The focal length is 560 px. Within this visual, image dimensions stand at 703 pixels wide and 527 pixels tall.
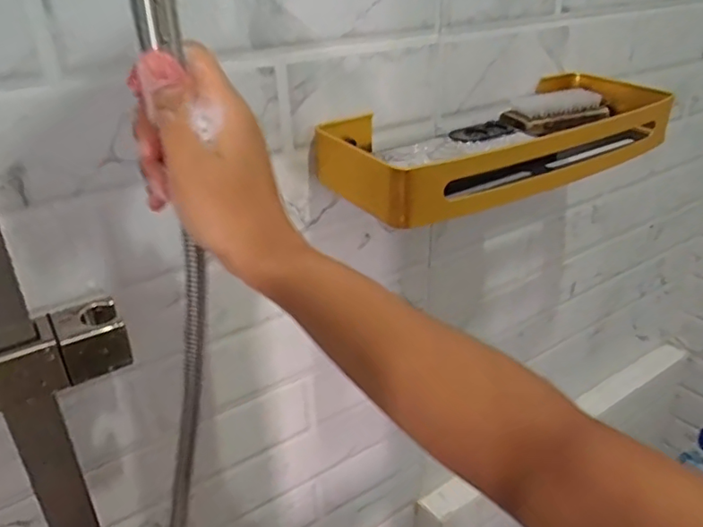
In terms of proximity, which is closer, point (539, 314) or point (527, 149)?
point (527, 149)

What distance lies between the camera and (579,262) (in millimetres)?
752

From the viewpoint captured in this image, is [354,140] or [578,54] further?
[578,54]

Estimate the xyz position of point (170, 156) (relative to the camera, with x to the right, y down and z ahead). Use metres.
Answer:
(-0.087, -0.052, 0.269)

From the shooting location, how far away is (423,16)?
18.07 inches

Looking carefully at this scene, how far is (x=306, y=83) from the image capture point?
1.401 ft

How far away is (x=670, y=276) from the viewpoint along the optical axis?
97.1 centimetres

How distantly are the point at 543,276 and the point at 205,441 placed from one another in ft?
1.493

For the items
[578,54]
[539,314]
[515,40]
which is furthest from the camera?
[539,314]

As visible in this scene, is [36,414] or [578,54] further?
[578,54]

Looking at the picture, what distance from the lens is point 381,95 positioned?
1.526 feet

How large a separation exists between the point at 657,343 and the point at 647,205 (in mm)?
333

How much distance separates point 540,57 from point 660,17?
0.202m

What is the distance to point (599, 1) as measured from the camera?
1.854 feet

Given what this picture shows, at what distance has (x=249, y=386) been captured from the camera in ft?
1.692

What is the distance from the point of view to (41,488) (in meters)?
0.382

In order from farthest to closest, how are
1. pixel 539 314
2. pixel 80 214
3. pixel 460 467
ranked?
1. pixel 539 314
2. pixel 80 214
3. pixel 460 467

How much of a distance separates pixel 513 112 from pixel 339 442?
1.292ft

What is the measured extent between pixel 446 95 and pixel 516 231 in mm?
213

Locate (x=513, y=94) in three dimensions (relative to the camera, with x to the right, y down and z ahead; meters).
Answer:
(0.159, -0.165, 0.542)

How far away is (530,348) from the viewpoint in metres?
0.781

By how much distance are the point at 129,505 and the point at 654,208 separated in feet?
2.522

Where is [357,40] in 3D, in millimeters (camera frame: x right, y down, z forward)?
(5, -174, 434)
